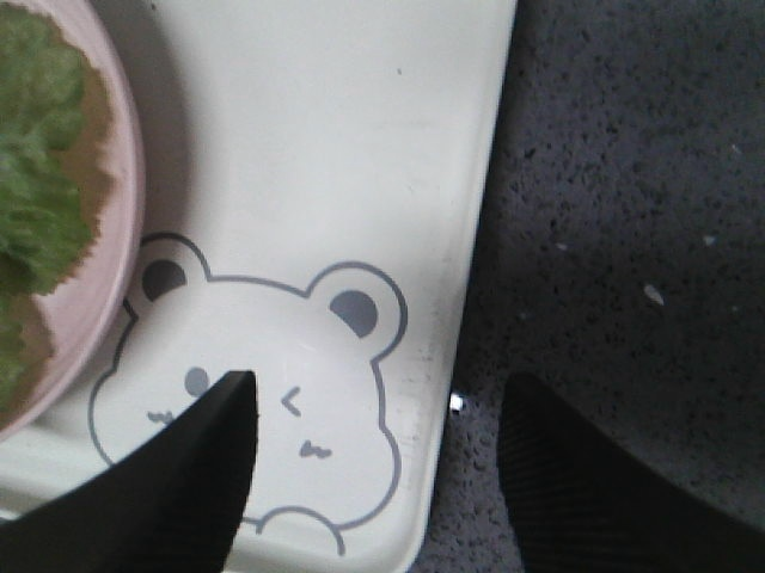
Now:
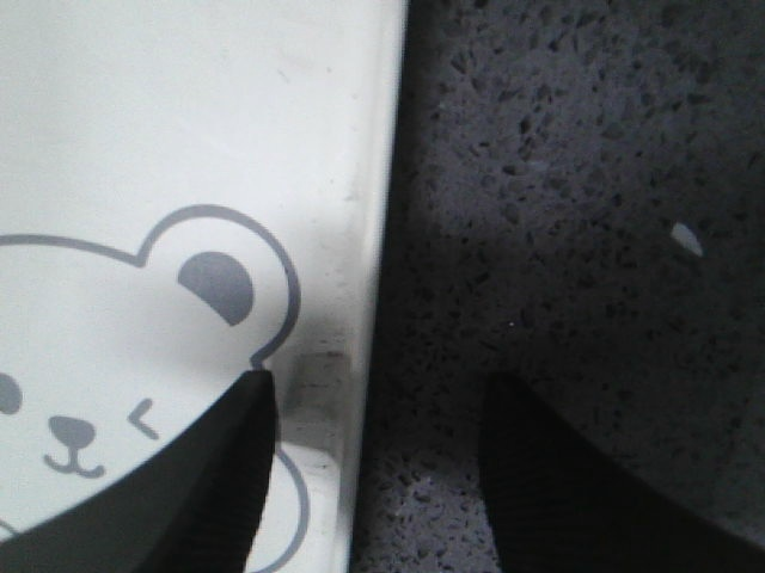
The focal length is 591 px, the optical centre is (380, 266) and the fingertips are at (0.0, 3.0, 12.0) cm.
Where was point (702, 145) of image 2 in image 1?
[659, 239]
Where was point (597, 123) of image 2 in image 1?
[596, 224]
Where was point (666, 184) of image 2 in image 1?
[639, 260]
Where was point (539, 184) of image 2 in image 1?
[562, 257]
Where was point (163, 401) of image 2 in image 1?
[306, 388]
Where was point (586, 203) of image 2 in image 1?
[591, 270]
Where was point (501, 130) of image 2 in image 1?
[539, 225]
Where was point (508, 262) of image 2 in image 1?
[542, 304]
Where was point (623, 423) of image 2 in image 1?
[618, 414]
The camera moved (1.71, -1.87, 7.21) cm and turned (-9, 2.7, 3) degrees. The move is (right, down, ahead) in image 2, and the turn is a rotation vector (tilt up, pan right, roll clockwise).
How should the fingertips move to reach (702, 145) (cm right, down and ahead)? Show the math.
In image 1: (659, 239)
Lens distortion: small
Corrected for the turn = (659, 239) rotated by (9, -2.7, -3) degrees = (627, 132)
Parallax in x = 627 − 702 = -75 px
Pixels from centre = 627 − 380 = 247 px
Depth = (focal length × move right − pixels from centre × move ahead) ÷ parallax = (591 × 1.71 − 247 × 7.21) ÷ (-75) = (1010.61 − 1780.87) ÷ (-75) = -770.26 ÷ (-75) = 10.3 cm
Right of the camera = (x − centre x) × depth ÷ focal length = (702 − 380) × 10.3 ÷ 591 = 5.6 cm
Down from the camera = (y − centre y) × depth ÷ focal length = (145 − 266) × 10.3 ÷ 591 = -2.1 cm
Offset = (right, down, depth) − fingertips = (5.6, -2.1, 10.3) − (0.0, 3.0, 12.0) = (5.6, -5.1, -1.7) cm
Between the fingers? no
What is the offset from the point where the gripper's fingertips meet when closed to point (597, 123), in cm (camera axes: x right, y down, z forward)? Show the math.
In image 1: (596, 224)
Lens distortion: small
Corrected for the turn = (596, 224) rotated by (9, -2.7, -3) degrees = (565, 120)
Parallax in x = 565 − 597 = -32 px
Pixels from centre = 565 − 380 = 185 px
Depth = (focal length × move right − pixels from centre × move ahead) ÷ parallax = (591 × 1.71 − 185 × 7.21) ÷ (-32) = (1010.61 − 1333.85) ÷ (-32) = -323.24 ÷ (-32) = 10.1 cm
Right of the camera = (x − centre x) × depth ÷ focal length = (597 − 380) × 10.1 ÷ 591 = 3.7 cm
Down from the camera = (y − centre y) × depth ÷ focal length = (123 − 266) × 10.1 ÷ 591 = -2.4 cm
Offset = (right, down, depth) − fingertips = (3.7, -2.4, 10.1) − (0.0, 3.0, 12.0) = (3.7, -5.4, -1.9) cm
Between the fingers? no
